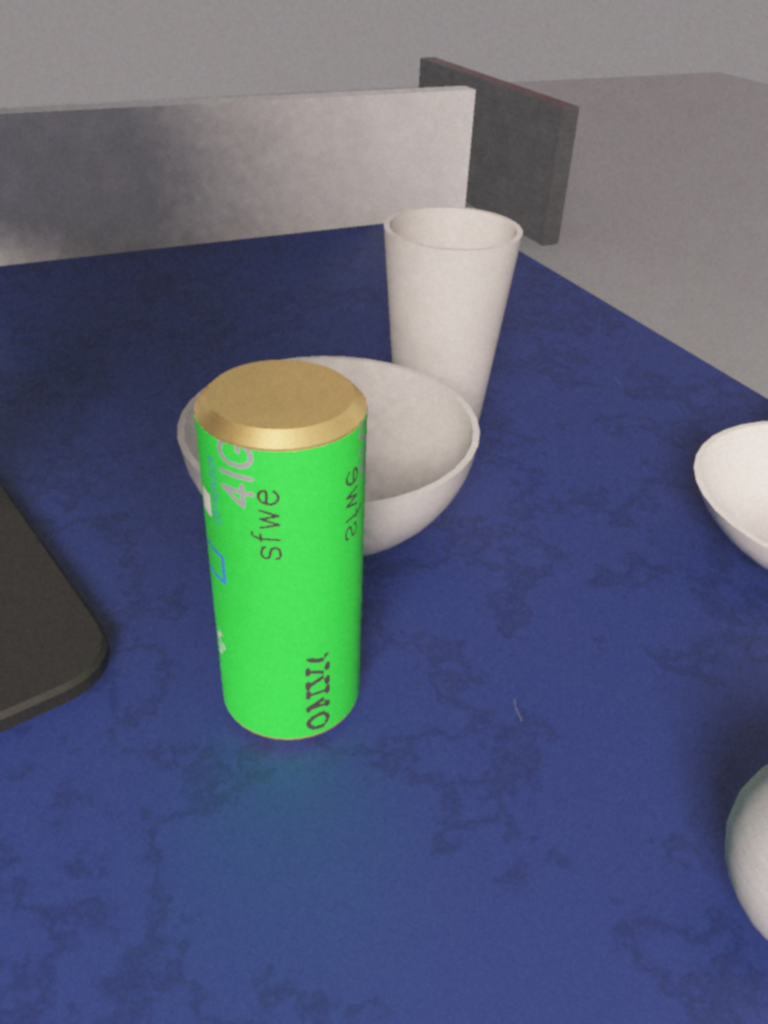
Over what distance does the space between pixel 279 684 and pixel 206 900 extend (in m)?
0.072

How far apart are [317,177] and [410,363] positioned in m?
0.379

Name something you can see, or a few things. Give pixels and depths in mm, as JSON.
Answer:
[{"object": "cup", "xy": [449, 292], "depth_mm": 451}]

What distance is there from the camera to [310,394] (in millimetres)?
264

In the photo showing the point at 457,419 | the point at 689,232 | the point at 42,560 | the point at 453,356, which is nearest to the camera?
the point at 42,560

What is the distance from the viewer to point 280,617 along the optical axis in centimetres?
28.4

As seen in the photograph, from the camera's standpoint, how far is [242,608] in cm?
28.6

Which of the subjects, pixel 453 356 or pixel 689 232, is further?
pixel 689 232

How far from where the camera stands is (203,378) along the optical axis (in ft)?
1.828

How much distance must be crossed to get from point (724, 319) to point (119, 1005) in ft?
7.820

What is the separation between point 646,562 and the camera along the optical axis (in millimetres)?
420

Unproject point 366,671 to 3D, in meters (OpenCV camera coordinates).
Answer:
(-0.007, 0.065, 0.354)

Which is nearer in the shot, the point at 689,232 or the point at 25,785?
the point at 25,785

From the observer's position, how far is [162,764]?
313 millimetres

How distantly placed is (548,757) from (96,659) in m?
0.179

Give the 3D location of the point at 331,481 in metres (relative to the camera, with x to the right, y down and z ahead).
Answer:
(-0.016, -0.009, 0.259)

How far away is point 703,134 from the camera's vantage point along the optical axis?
4152 mm

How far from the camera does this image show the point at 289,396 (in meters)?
0.263
